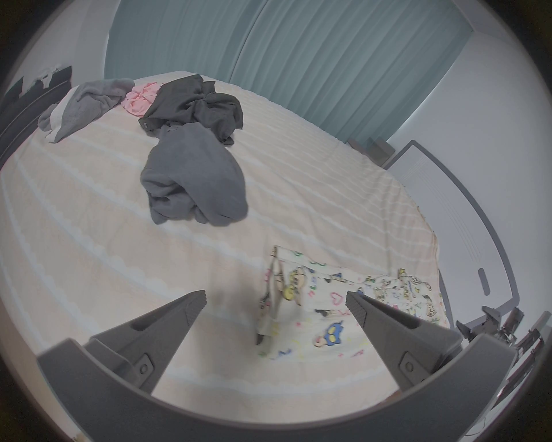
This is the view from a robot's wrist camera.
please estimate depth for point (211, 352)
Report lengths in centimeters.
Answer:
12 centimeters.
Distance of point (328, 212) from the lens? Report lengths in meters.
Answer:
0.35 meters.
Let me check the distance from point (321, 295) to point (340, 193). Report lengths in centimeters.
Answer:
36 centimeters.
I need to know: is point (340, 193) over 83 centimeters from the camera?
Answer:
Nope.
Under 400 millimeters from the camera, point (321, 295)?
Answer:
Yep.
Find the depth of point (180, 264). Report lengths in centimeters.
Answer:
16 centimeters.
